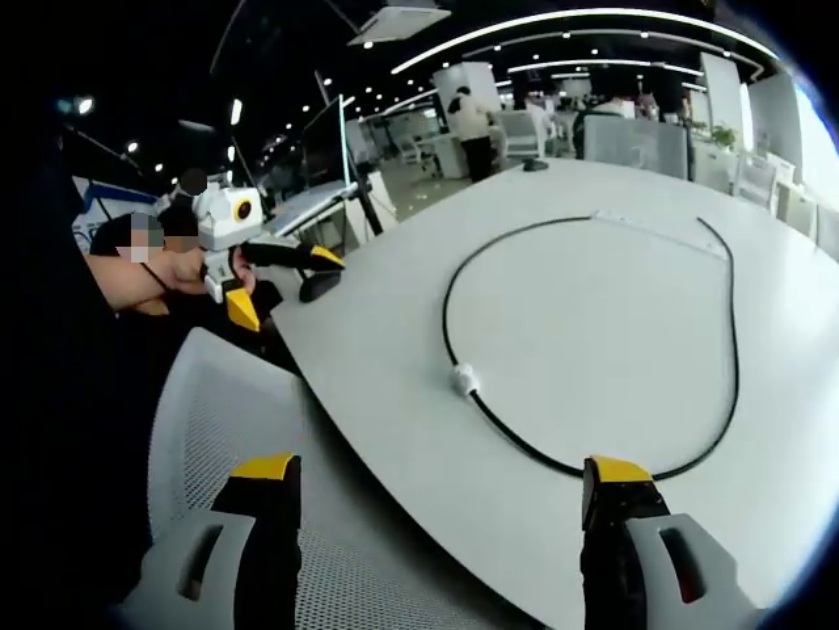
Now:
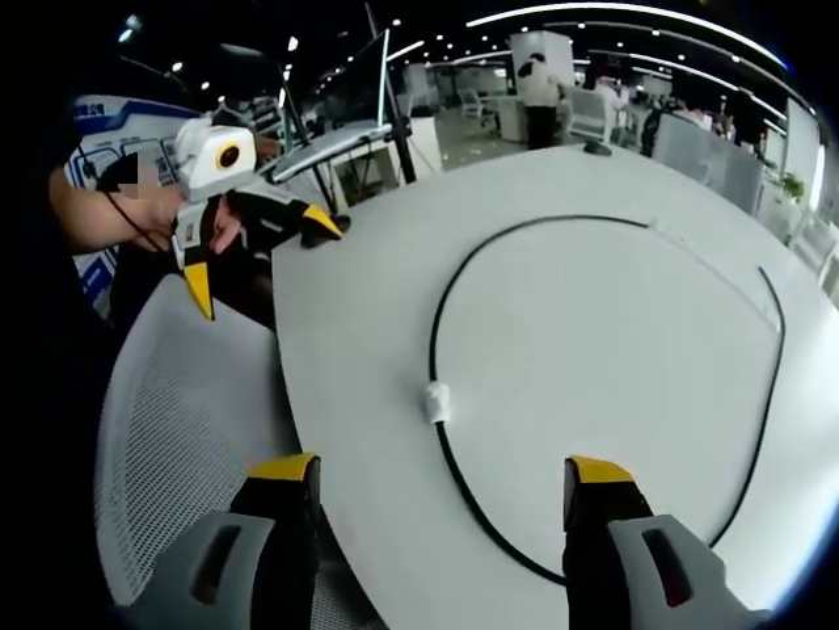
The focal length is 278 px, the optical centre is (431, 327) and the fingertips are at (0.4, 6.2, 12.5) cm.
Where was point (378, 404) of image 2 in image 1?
[415, 395]
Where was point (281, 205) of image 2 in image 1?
[289, 249]
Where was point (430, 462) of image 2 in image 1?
[472, 423]
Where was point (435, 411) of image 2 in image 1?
[467, 384]
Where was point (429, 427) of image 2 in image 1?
[464, 398]
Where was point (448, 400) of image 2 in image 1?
[474, 375]
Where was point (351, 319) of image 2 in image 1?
[369, 343]
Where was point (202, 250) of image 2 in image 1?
[237, 281]
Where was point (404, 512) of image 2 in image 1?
[461, 466]
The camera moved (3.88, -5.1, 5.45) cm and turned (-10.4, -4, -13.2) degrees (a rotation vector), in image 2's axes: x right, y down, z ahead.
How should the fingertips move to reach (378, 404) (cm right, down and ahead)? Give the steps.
In image 1: (415, 395)
Lens distortion: small
With the camera's turn undone = (415, 395) rotated by (10.4, 4, 13.2) degrees = (426, 340)
Disparity in y = 340 - 404 = -64 px
Pixels from centre = 340 - 327 = 13 px
Depth = (focal length * move down - pixels from centre * move ahead) / disparity = (278 * (-5.1) - 13 * 5.45) / (-64) = (-1417.8 - 70.85) / (-64) = -1488.65 / (-64) = 23.3 cm
Right of the camera ~ -4.7 cm
Down from the camera ~ 6.8 cm
Offset = (right, down, depth) - fingertips = (-4.7, 6.8, 23.3) - (0.4, 6.2, 12.5) = (-5.1, 0.6, 10.8) cm
Is that point where the fingertips would close? no
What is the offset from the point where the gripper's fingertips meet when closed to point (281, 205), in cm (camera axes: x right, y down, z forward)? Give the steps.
In image 1: (289, 249)
Lens distortion: too large to triangulate
Depth by eye ~ 23.2 cm
Right of the camera ~ -15.3 cm
Down from the camera ~ -12.3 cm
Offset = (right, down, depth) - fingertips = (-15.3, -12.3, 23.2) - (0.4, 6.2, 12.5) = (-15.7, -18.5, 10.7) cm
Is that point where the fingertips would close? no
